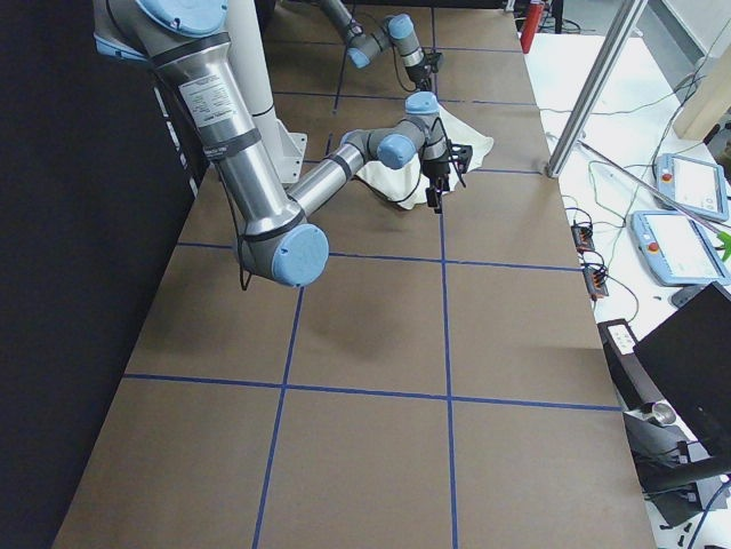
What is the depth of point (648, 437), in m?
1.015
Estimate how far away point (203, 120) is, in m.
0.633
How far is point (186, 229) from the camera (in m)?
1.304
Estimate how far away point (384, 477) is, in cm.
90.9
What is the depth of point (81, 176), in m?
0.898
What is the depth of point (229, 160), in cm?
66.2
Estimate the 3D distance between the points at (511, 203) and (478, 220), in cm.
13.9
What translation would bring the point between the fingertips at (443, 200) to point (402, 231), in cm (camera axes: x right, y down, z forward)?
-10.9, 8.0, 9.5
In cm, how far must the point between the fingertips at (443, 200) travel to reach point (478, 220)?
18.3
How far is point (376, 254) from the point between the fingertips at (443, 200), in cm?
24.9
